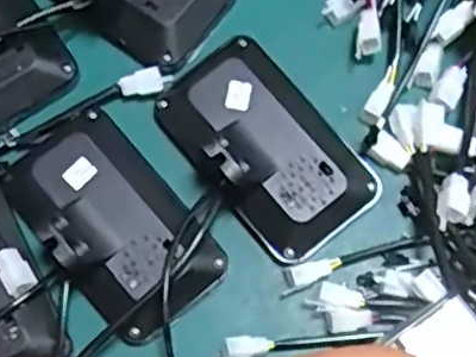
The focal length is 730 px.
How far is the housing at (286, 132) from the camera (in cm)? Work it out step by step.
Endpoints: (195, 66), (338, 233)
Real size ≈ 15.2 cm
Apparent size = √((338 − 195)² + (233 − 66)²) = 220 px
Distance = focal length × real size ÷ apparent size = 730 × 15.2 ÷ 220 = 50.4 cm
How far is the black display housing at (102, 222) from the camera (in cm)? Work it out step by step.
Endpoints: (44, 141), (184, 309)
Real size ≈ 14.8 cm
Apparent size = √((184 − 44)² + (309 − 141)²) = 219 px
Distance = focal length × real size ÷ apparent size = 730 × 14.8 ÷ 219 = 49.3 cm
